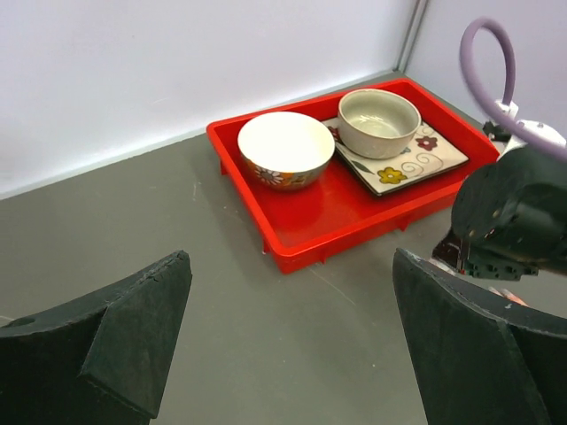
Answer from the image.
What forward advance puts the fingertips level with the red tray near [312, 223]? No need to be exact.

26 centimetres

In this wrist-cam shot, is the red tray near [312, 223] on the left or the right side of the fingers?

right

